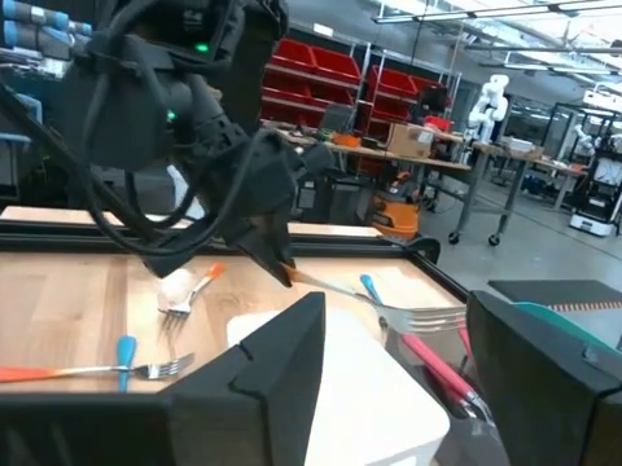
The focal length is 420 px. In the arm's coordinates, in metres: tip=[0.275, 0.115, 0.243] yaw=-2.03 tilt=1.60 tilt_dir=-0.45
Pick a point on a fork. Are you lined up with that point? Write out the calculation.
Fork: at (149, 370)
Where the gripper would land if lowered vertically: below the image
Error right in the image: about -0.179 m
Error up in the image: about 0.256 m
Image right, in the arm's axes = (cos(yaw), sin(yaw)) = (cos(-2.03), sin(-2.03)) = (-0.443, -0.896)
Image up, in the arm's axes = (-sin(yaw), cos(yaw)) = (0.896, -0.443)
Move = error right * image right + error up * image up = -0.179 * (-0.443, -0.896) + 0.256 * (0.896, -0.443) = (0.309, 0.047) m
Target = tip + move = (0.275, 0.115) + (0.309, 0.047) = (0.584, 0.162) m
Length of the move = sqrt(0.309^2 + 0.047^2) = 0.313 m
Lined up (within 0.02 m)? 0.313 >= 0.02, so no
